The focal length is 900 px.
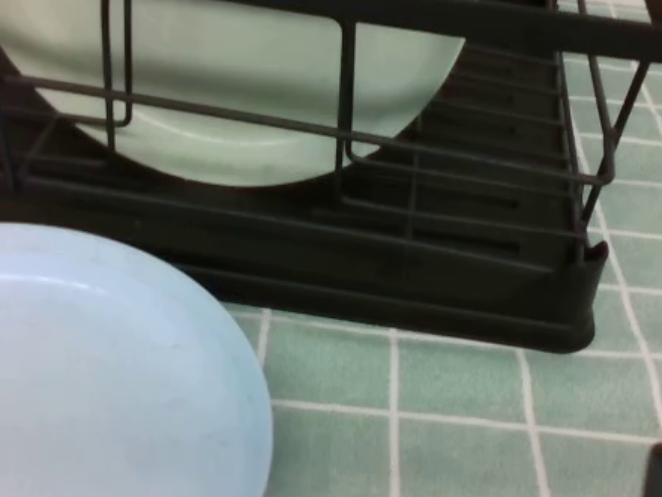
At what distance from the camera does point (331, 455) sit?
0.306 meters

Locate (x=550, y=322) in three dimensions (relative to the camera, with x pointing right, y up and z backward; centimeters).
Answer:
(8.5, -2.9, -35.1)

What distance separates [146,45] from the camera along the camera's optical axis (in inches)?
15.22

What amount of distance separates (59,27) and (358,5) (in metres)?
0.173

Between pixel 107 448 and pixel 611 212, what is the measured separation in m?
0.259

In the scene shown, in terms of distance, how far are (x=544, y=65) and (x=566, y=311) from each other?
20.3 cm

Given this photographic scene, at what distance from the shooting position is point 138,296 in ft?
1.107

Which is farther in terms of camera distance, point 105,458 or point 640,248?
point 640,248

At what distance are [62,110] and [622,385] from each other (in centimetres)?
25.8

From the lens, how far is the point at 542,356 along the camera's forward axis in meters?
0.352

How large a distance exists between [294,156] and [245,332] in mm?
91

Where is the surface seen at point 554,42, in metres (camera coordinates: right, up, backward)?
(0.067, 0.062, -0.272)

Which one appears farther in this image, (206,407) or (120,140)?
(120,140)

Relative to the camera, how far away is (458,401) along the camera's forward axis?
33.0 centimetres

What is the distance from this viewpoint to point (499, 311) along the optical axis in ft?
1.156

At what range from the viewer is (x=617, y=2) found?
0.612 metres

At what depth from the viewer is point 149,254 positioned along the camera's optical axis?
362 millimetres

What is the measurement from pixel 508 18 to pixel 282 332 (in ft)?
0.483

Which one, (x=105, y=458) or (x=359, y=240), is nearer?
(x=105, y=458)

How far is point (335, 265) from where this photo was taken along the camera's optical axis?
365 mm

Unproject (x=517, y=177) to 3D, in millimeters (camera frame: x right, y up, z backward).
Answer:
(86, 33, -420)
